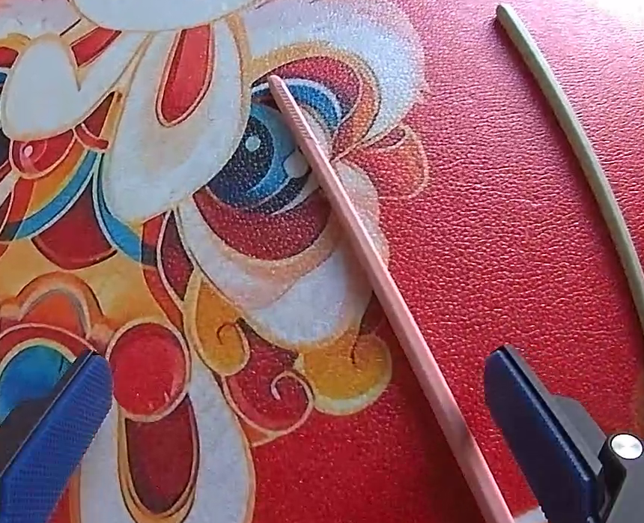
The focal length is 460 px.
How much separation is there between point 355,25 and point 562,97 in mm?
85

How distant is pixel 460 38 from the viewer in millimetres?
163

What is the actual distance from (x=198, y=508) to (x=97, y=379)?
0.143ft

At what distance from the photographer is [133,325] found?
0.122 meters

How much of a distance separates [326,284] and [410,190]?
40mm

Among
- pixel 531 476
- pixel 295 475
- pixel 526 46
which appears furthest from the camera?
pixel 526 46

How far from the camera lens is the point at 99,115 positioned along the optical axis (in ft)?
0.462

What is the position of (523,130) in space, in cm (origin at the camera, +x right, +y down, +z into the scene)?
(7.4, -4.6, 15.2)

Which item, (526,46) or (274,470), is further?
(526,46)

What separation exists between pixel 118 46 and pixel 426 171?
123 millimetres

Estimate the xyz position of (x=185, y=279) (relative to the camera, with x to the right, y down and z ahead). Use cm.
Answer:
(-3.9, 0.5, 12.7)

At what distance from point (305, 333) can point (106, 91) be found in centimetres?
10.9

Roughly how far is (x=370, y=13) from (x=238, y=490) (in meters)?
0.172

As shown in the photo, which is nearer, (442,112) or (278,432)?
(278,432)

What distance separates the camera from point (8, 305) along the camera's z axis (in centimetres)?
11.9

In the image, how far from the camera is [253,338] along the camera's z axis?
0.124 m

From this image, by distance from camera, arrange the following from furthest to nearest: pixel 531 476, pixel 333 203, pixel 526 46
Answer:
pixel 526 46, pixel 333 203, pixel 531 476

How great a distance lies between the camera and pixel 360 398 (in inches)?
4.77

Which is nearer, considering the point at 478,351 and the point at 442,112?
the point at 478,351

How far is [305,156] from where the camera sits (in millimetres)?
140

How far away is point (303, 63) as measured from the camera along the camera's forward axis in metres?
0.153

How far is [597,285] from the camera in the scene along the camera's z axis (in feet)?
0.448

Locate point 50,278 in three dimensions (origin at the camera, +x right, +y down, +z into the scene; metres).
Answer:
(-0.082, 0.007, 0.123)
